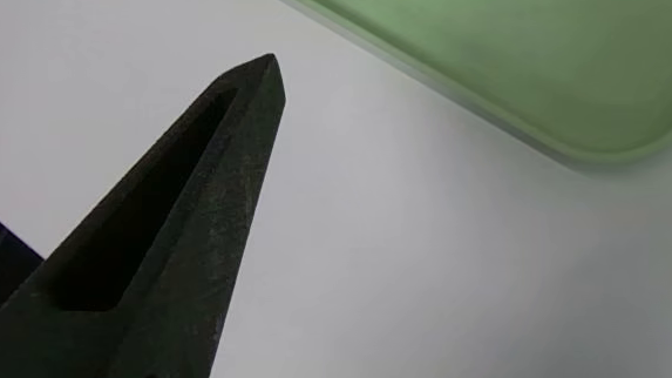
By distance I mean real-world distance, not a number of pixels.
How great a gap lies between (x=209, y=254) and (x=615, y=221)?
0.18 metres

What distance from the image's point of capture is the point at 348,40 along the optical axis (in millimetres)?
298

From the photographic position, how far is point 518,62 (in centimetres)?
26.6

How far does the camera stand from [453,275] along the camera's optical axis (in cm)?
27.0

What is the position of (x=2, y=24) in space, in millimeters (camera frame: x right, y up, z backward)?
(-145, 75, -372)

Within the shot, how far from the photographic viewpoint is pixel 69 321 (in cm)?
8.1

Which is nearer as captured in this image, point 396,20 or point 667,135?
point 667,135

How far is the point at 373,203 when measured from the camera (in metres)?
0.29

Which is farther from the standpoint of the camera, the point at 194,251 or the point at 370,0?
the point at 370,0

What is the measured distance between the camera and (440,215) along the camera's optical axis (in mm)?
274

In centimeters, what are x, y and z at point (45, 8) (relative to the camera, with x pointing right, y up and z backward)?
(-12.5, 8.1, -36.3)

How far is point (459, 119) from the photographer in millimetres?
275

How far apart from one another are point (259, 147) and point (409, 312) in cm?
16.9

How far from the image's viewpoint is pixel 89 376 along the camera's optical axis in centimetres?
7.5

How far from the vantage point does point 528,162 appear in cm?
26.2

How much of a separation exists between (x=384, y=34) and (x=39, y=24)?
0.16 m

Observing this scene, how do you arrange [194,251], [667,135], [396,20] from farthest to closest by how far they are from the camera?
[396,20] → [667,135] → [194,251]

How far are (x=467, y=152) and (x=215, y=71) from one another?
0.11 m

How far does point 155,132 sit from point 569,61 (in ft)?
0.56

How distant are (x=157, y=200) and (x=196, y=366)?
0.02 meters

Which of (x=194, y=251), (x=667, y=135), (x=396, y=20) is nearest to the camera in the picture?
(x=194, y=251)

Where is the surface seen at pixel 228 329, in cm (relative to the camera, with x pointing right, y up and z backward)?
(-3.8, -5.1, -30.5)
